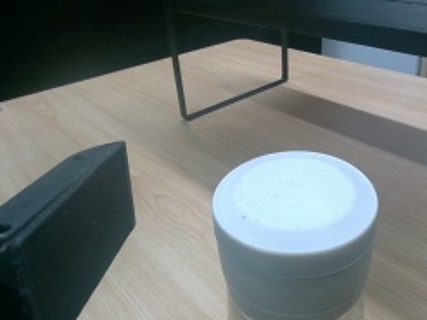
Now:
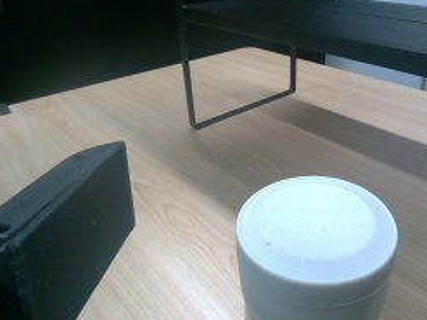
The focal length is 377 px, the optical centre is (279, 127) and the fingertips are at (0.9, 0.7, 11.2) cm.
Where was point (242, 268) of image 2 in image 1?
[220, 244]
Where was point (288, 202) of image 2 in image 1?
[267, 176]
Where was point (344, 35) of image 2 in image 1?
[333, 16]
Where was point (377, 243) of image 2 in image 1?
[356, 212]
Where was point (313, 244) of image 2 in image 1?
[290, 216]
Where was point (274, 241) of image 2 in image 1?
[249, 214]
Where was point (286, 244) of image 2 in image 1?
[261, 216]
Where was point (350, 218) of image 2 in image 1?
[328, 190]
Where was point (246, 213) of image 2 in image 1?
[223, 188]
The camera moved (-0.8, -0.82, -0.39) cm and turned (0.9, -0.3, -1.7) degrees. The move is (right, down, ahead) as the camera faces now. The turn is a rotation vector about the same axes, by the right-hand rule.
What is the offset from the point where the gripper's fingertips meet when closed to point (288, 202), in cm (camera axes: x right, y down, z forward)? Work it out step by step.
Same point in image 1: (267, 176)
Lens distortion: small
Without the rotation = (267, 176) rotated by (-0.9, 0.3, 1.7) degrees = (267, 182)
Parallax in x = 267 - 288 = -21 px
Pixels from centre = 267 - 279 = -12 px
Depth = (focal length × move right - pixels from centre × move ahead) / parallax = (377 × (-0.8) - (-12) × (-0.39)) / (-21) = (-301.6 - 4.68) / (-21) = -306.28 / (-21) = 14.6 cm
Right of the camera = (x - centre x) × depth / focal length = (288 - 279) × 14.6 / 377 = 0.3 cm
Down from the camera = (y - centre y) × depth / focal length = (202 - 127) × 14.6 / 377 = 2.9 cm
From the fingertips = (right, down, depth) - fingertips = (0.3, 2.9, 14.6) - (0.9, 0.7, 11.2) = (-0.6, 2.2, 3.4) cm
Between the fingers? no
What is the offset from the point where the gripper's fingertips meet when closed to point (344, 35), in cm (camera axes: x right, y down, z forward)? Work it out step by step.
Same point in image 1: (333, 16)
Lens distortion: small
Without the rotation = (333, 16) rotated by (-0.9, 0.3, 1.7) degrees = (338, 24)
Parallax in y = 24 - 35 = -11 px
Pixels from centre = 24 - 127 = -103 px
Depth = (focal length × move down - pixels from centre × move ahead) / parallax = (377 × (-0.82) - (-103) × (-0.39)) / (-11) = (-309.14 - 40.17) / (-11) = -349.31 / (-11) = 31.8 cm
Right of the camera = (x - centre x) × depth / focal length = (344 - 279) × 31.8 / 377 = 5.5 cm
Down from the camera = (y - centre y) × depth / focal length = (35 - 127) × 31.8 / 377 = -7.8 cm
From the fingertips = (right, down, depth) - fingertips = (5.5, -7.8, 31.8) - (0.9, 0.7, 11.2) = (4.6, -8.5, 20.6) cm
Between the fingers? no
